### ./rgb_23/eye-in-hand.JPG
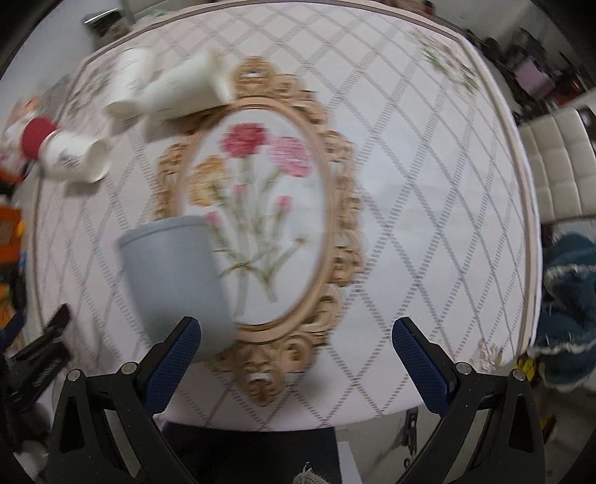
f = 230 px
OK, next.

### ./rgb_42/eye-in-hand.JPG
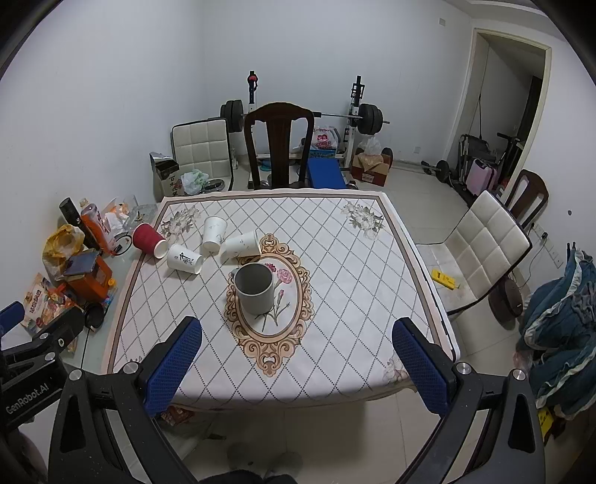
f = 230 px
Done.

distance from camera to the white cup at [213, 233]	24.5 inches.
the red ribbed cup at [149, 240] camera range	22.9 inches.
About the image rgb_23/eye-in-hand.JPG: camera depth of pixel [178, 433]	8.0 inches.
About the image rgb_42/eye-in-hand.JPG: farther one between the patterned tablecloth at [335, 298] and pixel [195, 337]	The patterned tablecloth at [335, 298].
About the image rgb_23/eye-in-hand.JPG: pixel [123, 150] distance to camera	8.1 inches.
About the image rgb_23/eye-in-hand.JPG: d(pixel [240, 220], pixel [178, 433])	11.3 inches.
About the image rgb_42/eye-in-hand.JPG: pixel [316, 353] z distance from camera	18.4 inches.
